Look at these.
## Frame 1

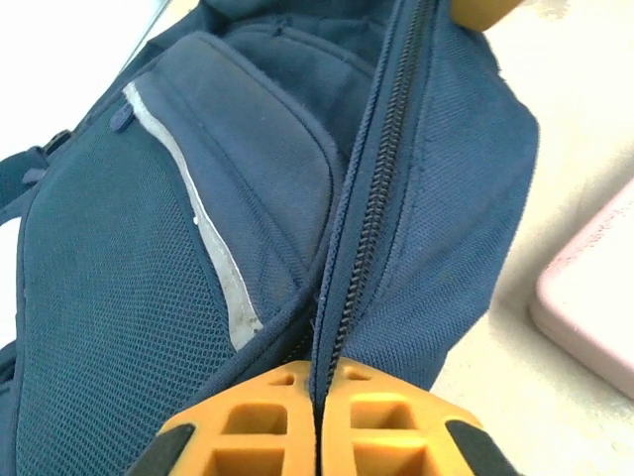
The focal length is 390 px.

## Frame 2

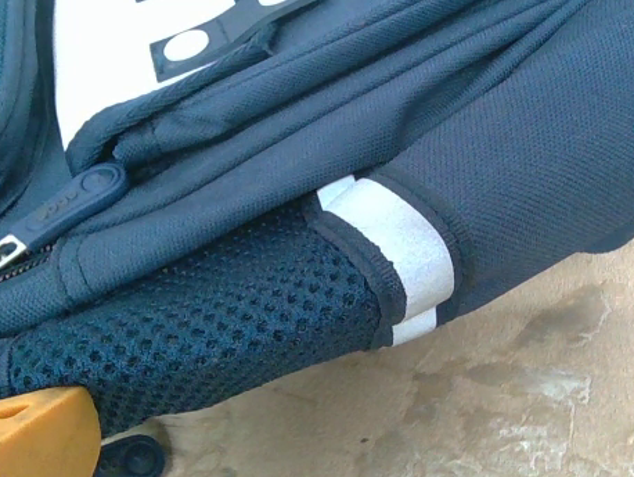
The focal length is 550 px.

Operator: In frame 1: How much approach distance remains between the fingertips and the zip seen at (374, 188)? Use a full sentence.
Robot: In the gripper's forward direction, the gap from the tips to the zip seen at (374, 188) measures 17 millimetres.
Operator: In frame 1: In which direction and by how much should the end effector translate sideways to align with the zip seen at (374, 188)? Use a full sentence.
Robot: Lining my fingers up with the zip seen at (374, 188) takes a sideways move of 13 millimetres to the right.
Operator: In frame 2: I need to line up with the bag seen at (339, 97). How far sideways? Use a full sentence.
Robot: Measured sideways from the fingers, the position of the bag seen at (339, 97) is 8 millimetres to the left.
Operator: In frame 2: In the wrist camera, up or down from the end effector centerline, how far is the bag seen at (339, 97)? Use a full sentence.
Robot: Relative to where the jaws point in the wrist view, the bag seen at (339, 97) is 36 millimetres up.
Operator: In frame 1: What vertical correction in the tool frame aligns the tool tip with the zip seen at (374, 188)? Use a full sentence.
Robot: Measured in the wrist cam image, the zip seen at (374, 188)'s vertical distance from the end effector's aim line is 42 millimetres up.
